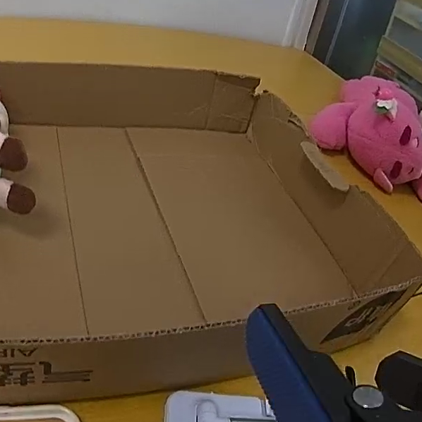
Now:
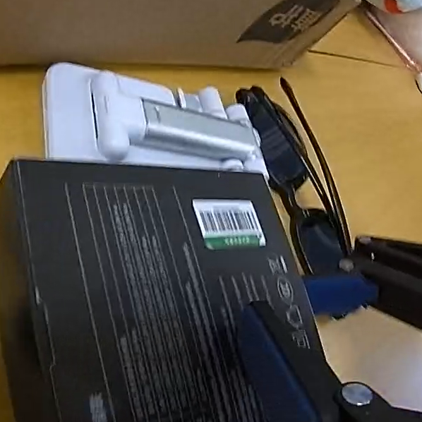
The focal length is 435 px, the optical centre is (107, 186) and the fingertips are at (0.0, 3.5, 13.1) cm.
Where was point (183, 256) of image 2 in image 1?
out of view
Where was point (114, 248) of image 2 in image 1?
out of view
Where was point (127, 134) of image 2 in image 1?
out of view
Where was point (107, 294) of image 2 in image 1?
out of view
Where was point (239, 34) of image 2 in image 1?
[321, 339]
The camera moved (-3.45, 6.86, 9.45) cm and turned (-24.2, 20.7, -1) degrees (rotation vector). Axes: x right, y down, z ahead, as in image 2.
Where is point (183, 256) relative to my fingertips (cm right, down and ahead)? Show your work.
Match in image 1: out of view, so can't triangulate
Depth by eye ~ 12.3 cm
Right of the camera = (x - centre x) * depth / focal length = (183 - 107) * 12.3 / 435 = 2.1 cm
Down from the camera = (y - centre y) * depth / focal length = (256 - 186) * 12.3 / 435 = 2.0 cm
From the fingertips = (right, down, depth) - fingertips = (2.1, 2.0, 12.3) - (0.0, 3.5, 13.1) = (2.1, -1.5, -0.8) cm
Would the fingertips close on that exact spot? maybe
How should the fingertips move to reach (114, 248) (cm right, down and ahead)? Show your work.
Match in image 1: out of view, so can't triangulate
Depth by eye ~ 11.5 cm
Right of the camera = (x - centre x) * depth / focal length = (114 - 107) * 11.5 / 435 = 0.2 cm
Down from the camera = (y - centre y) * depth / focal length = (248 - 186) * 11.5 / 435 = 1.6 cm
From the fingertips = (right, down, depth) - fingertips = (0.2, 1.6, 11.5) - (0.0, 3.5, 13.1) = (0.2, -1.9, -1.6) cm
Would the fingertips close on that exact spot? no
